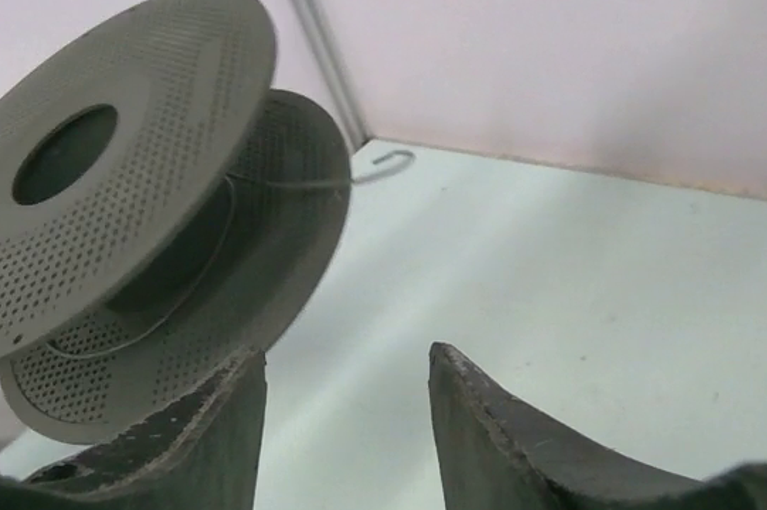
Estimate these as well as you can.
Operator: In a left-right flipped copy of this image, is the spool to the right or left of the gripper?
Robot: Right
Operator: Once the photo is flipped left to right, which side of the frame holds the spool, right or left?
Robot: Right
